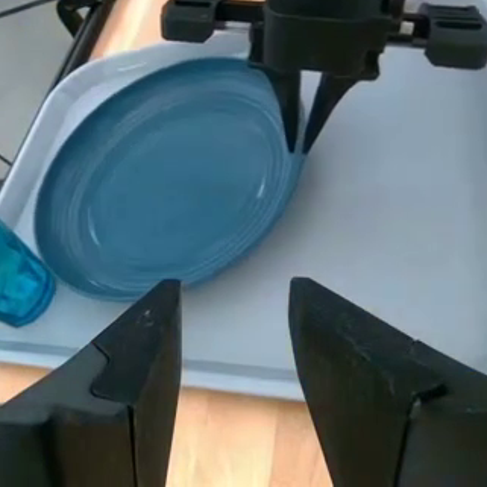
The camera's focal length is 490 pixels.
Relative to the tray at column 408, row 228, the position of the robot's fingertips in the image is lower.
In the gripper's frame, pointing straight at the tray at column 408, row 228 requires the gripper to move down.
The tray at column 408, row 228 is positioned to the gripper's right.
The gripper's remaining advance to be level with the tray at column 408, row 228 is 0.21 metres.
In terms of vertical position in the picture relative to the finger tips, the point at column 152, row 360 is further down.
